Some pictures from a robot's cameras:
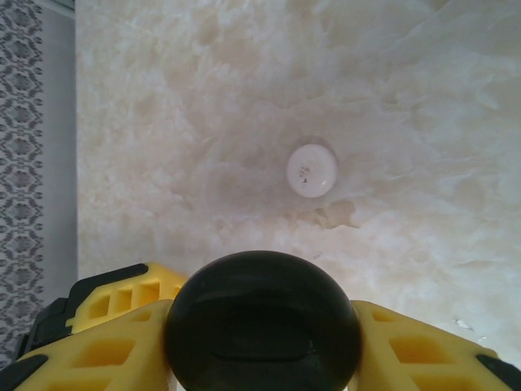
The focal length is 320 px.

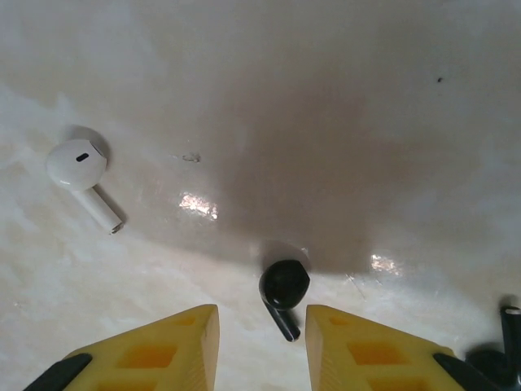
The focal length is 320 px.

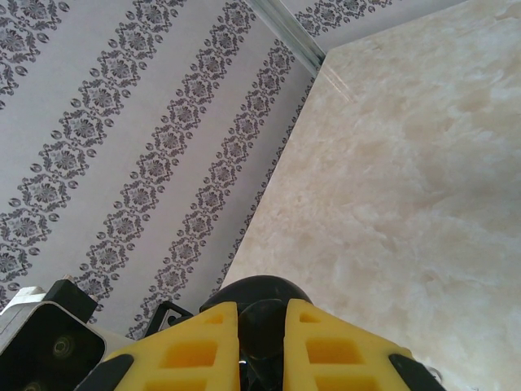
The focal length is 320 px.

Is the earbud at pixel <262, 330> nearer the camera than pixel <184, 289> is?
yes

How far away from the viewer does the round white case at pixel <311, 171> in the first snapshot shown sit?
Approximately 291 mm.

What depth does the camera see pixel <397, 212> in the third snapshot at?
Pixel <397, 212> in the third snapshot sits about 426 mm away.

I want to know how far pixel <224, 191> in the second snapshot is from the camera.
Somewhere near 102 mm.

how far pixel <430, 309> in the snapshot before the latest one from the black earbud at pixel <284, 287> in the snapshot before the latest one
About 50 mm, straight-line.

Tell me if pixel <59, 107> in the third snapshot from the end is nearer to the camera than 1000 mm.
yes

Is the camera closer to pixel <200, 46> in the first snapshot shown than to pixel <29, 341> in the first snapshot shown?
no

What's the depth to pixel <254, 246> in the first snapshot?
It's about 355 mm away.

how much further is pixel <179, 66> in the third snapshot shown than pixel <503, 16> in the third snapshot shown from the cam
169 mm more distance.

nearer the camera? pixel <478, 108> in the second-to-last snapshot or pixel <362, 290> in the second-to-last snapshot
The nearer one is pixel <478, 108> in the second-to-last snapshot.

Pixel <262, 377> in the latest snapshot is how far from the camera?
Looks like 98 mm.

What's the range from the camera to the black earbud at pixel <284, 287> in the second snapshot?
100 mm or so.

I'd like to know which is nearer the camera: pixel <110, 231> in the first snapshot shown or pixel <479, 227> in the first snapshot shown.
Closer: pixel <479, 227> in the first snapshot shown

